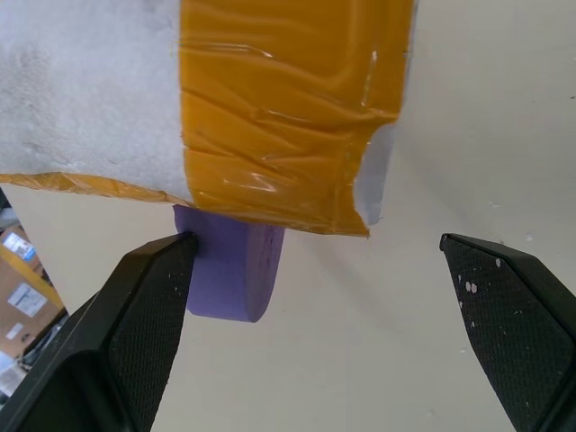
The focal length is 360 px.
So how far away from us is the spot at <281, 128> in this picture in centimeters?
6.0
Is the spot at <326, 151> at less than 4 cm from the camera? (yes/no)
no
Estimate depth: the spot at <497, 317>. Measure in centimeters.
7.9
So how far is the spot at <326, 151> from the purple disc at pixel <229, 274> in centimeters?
5.6
